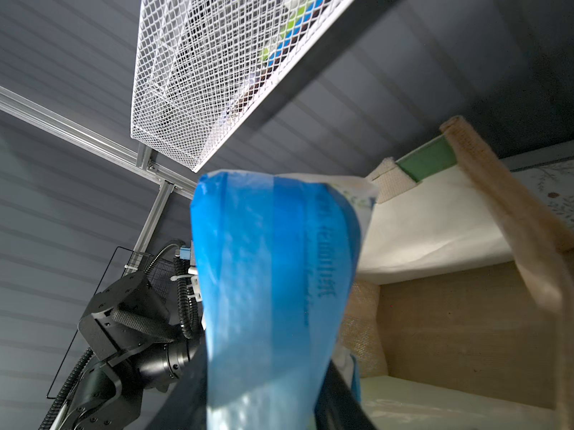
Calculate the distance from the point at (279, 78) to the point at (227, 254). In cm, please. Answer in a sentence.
The distance separating the point at (279, 78) and the point at (227, 254) is roughly 15.7 cm.
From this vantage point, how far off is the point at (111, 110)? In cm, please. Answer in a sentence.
Seen from the camera, the point at (111, 110) lies at a depth of 49.6 cm.
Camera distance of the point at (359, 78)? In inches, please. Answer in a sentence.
The range from the camera to the point at (359, 78) is 12.4 in.
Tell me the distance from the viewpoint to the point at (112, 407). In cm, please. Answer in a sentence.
In camera coordinates, the point at (112, 407) has a depth of 21.8 cm.
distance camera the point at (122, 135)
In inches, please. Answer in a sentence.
The distance between the lens and the point at (122, 135) is 23.2 in.
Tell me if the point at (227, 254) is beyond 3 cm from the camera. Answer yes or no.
yes
